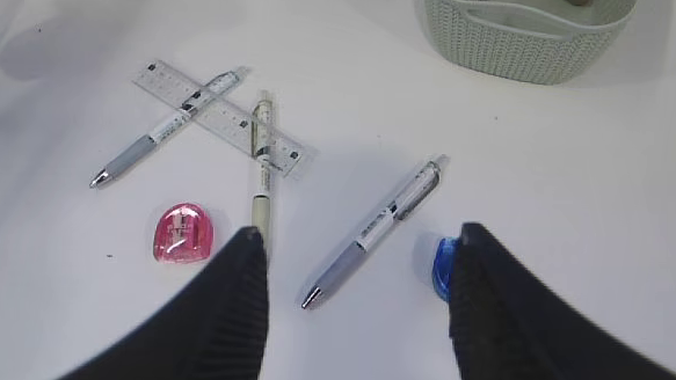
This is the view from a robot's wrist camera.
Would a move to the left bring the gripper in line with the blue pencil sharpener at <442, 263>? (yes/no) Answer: no
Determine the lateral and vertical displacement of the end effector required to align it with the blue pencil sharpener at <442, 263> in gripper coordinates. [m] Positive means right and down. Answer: (0.061, 0.169)
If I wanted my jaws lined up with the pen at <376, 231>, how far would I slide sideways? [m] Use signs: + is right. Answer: 0.019
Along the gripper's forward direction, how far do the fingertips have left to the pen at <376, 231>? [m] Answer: 0.231
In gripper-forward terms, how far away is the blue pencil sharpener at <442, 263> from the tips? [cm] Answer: 20.3
